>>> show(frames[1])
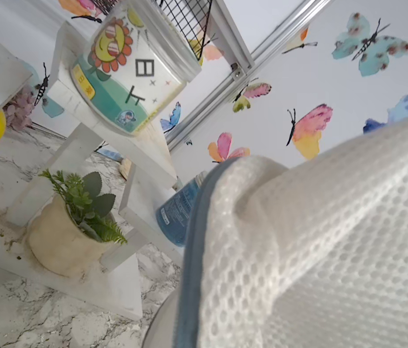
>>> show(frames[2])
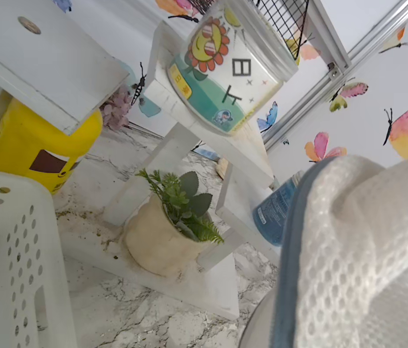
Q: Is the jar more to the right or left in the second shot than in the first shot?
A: Right.
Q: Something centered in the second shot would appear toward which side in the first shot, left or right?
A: Left.
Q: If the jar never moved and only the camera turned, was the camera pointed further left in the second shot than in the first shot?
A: Yes.
